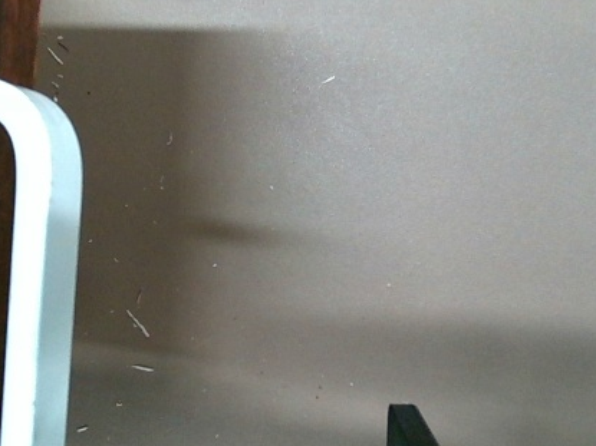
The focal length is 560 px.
how far is the white loop handle seen at (39,291) off the gripper centerline, left or right?
A: right 0.033 m B: left 0.033 m
Answer: B
